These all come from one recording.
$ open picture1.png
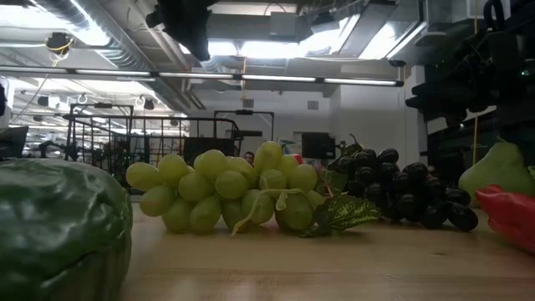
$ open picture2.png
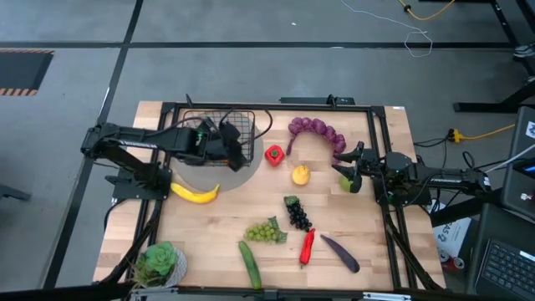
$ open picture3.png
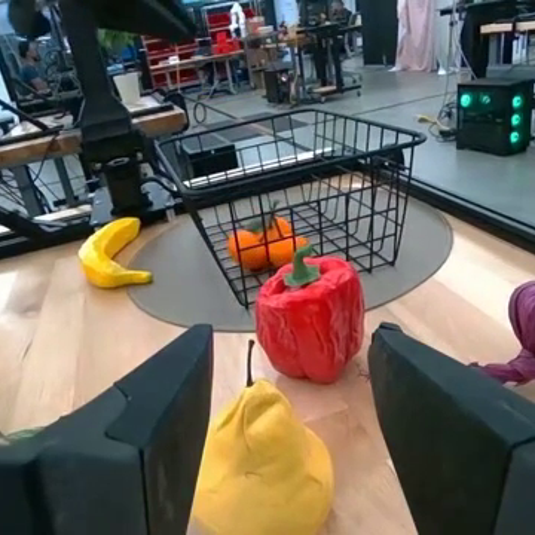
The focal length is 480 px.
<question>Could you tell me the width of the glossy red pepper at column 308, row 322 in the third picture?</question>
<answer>8.1 cm</answer>
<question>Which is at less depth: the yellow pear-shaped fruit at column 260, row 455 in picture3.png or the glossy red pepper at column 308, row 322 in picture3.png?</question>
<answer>the yellow pear-shaped fruit</answer>
